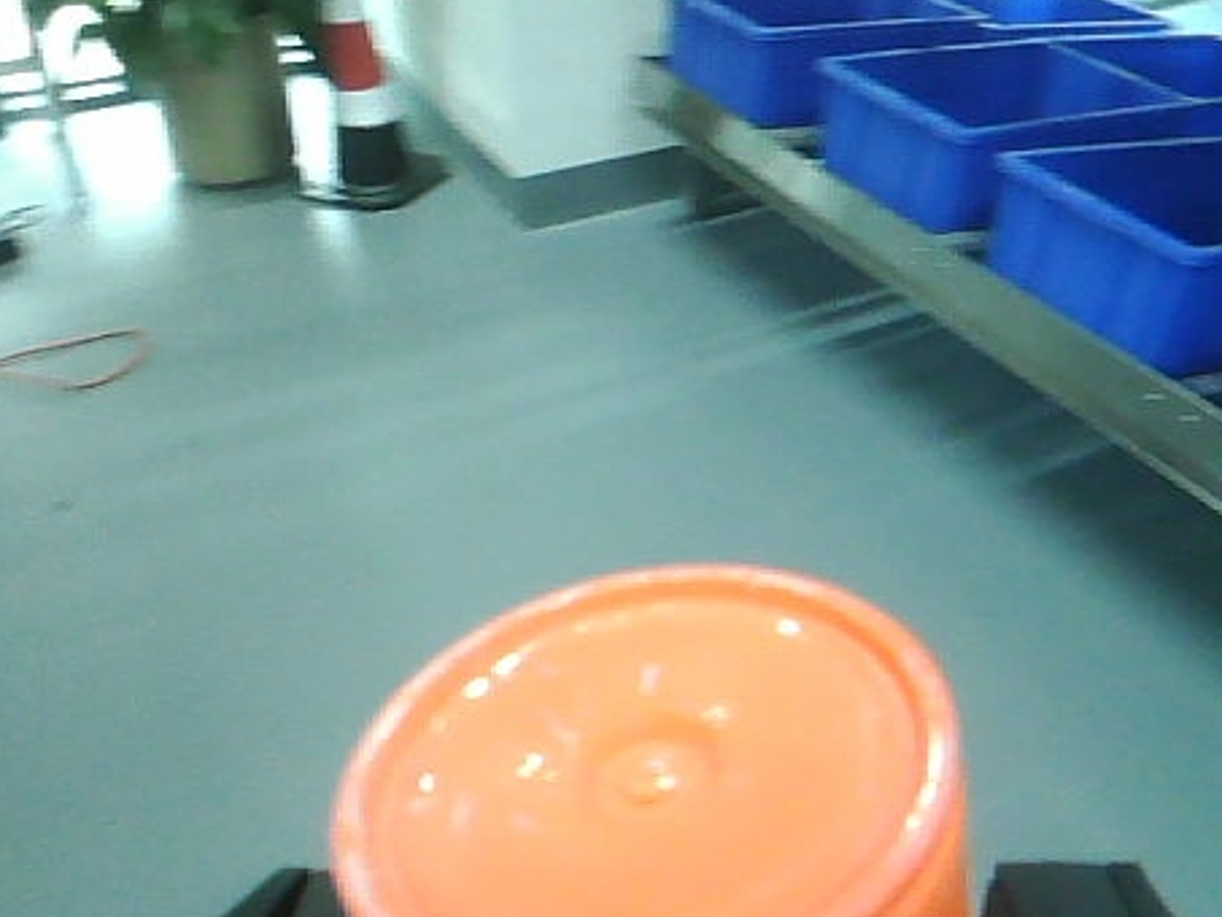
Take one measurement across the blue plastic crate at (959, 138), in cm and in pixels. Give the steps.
Actual size ~ 49.1 cm
Opposite edges: (828, 151), (1177, 117)
Size in the image = sqrt((1177 - 828)**2 + (151 - 117)**2) = 351 px
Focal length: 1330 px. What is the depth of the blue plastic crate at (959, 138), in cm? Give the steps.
Depth = focal length * actual size / size in the image = 1330 * 49.1 / 351 = 186.0 cm
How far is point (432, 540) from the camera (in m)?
1.863
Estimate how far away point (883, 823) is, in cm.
9.8
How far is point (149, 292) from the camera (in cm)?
238.0
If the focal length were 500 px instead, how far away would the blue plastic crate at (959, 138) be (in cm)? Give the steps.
Depth = focal length * actual size / size in the image = 500 * 49.1 / 351 = 69.9 cm
